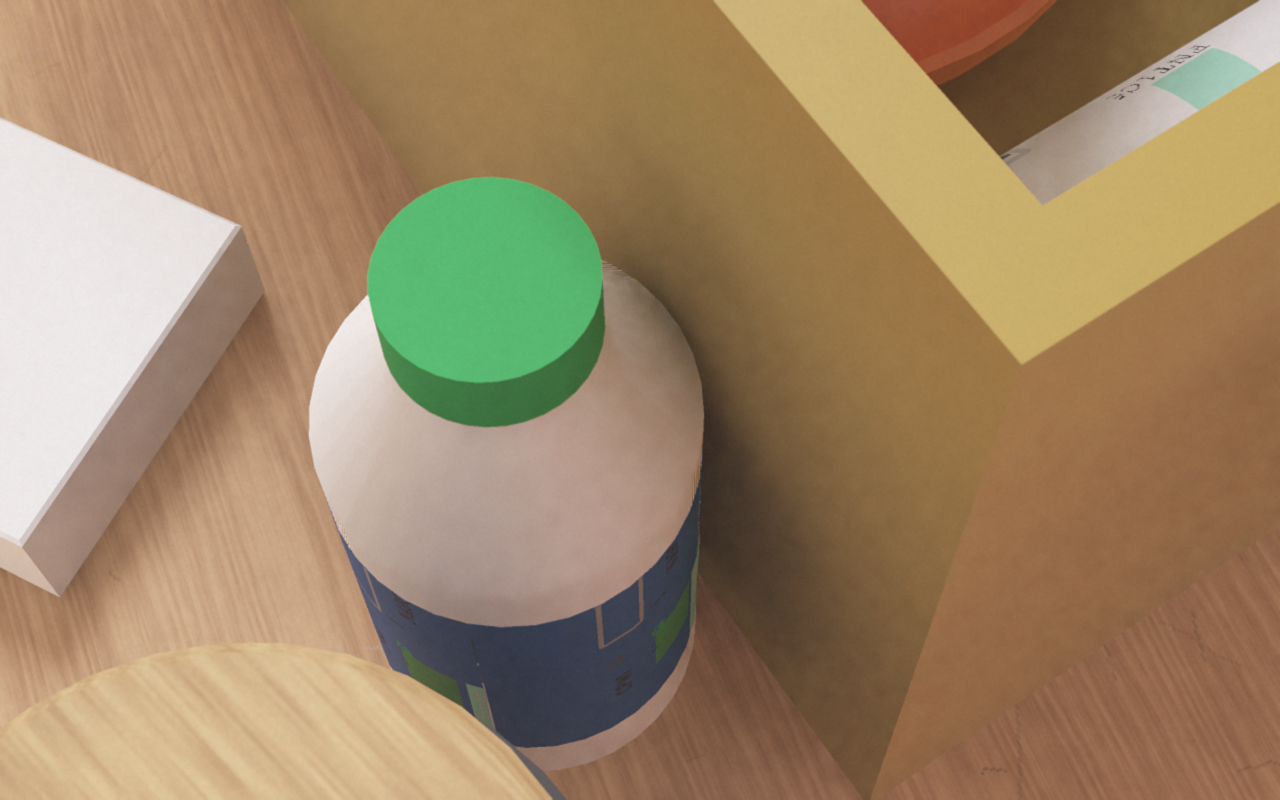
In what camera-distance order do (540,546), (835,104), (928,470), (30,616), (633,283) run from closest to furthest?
(835,104)
(928,470)
(540,546)
(633,283)
(30,616)

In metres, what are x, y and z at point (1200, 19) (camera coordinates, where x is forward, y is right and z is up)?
(0.425, 0.118, 0.080)

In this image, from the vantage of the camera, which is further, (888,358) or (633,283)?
(633,283)

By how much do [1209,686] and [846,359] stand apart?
152mm

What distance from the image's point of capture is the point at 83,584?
0.375 m

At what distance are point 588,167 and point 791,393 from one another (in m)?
0.052

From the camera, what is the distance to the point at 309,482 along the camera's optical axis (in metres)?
0.383

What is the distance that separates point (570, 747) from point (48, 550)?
0.100 metres

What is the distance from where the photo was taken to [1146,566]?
33.1 centimetres

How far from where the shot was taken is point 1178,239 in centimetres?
20.8

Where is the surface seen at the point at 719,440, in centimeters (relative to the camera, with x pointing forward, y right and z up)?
(31.4, 1.2, -0.6)

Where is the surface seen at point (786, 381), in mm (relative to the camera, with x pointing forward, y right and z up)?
(270, 20, 2)

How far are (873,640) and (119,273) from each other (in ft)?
0.532

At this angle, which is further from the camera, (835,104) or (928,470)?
(928,470)

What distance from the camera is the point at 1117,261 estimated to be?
20.7 cm

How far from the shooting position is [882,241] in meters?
0.217

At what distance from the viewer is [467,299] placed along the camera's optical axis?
0.255 metres

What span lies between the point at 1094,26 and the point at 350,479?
0.713ft

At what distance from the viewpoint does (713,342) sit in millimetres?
290

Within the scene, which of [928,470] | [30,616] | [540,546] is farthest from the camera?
[30,616]

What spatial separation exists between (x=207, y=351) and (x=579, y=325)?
15.4cm

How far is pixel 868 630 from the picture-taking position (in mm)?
298

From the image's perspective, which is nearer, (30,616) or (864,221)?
(864,221)
